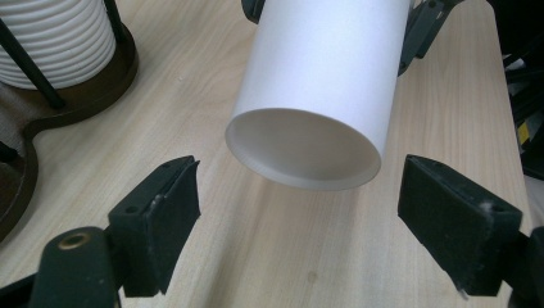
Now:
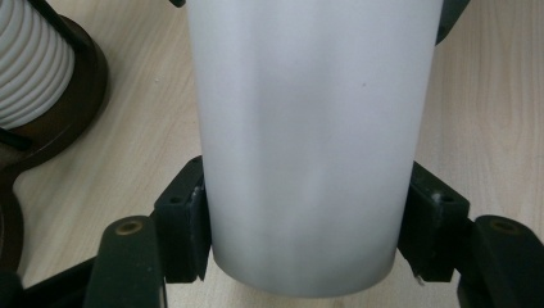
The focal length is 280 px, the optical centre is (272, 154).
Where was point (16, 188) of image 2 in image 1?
[35, 141]
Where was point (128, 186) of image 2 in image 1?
[144, 157]
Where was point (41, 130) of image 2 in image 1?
[75, 96]
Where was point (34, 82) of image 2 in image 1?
[85, 55]
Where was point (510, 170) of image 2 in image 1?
hidden
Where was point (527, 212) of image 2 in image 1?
hidden
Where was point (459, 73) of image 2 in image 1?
[413, 119]
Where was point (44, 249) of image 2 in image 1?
[55, 198]
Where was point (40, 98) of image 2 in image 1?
[83, 69]
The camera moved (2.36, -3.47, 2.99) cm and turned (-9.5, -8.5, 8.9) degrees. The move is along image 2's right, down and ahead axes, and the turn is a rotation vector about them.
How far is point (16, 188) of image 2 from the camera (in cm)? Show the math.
In image 1: (35, 141)
Lens distortion: small
Corrected for the turn = (35, 141) rotated by (9.5, 8.5, -8.9) degrees = (94, 128)
Parallax in x = 94 - 16 = 78 px
Pixels from centre = 94 - 272 = -178 px
Depth = (focal length * move right - pixels from centre * move ahead) / parallax = (280 * 2.36 - (-178) * 2.99) / 78 = (660.8 - (-532.22)) / 78 = 1193.02 / 78 = 15.3 cm
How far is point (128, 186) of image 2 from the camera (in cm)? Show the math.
In image 1: (144, 157)
Lens distortion: small
Corrected for the turn = (144, 157) rotated by (9.5, 8.5, -8.9) degrees = (189, 127)
Parallax in x = 189 - 128 = 61 px
Pixels from centre = 189 - 272 = -83 px
Depth = (focal length * move right - pixels from centre * move ahead) / parallax = (280 * 2.36 - (-83) * 2.99) / 61 = (660.8 - (-248.17)) / 61 = 908.97 / 61 = 14.9 cm
